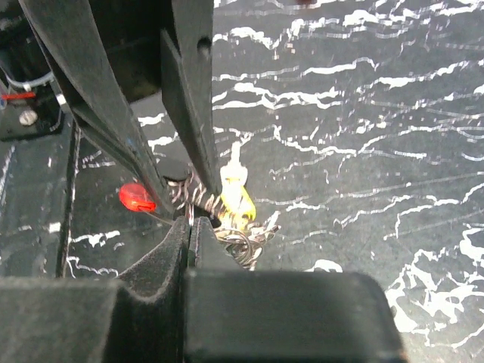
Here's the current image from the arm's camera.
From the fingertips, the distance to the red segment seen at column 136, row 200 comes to 4.5cm.
